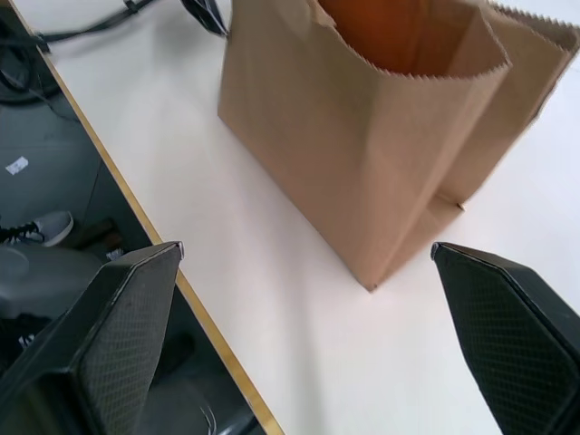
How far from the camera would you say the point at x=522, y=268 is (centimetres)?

7.2

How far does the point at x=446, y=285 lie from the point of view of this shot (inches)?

3.8

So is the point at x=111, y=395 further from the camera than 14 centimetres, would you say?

No

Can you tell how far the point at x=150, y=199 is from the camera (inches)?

10.3

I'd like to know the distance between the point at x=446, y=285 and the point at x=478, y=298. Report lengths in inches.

0.7

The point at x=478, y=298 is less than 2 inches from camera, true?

No

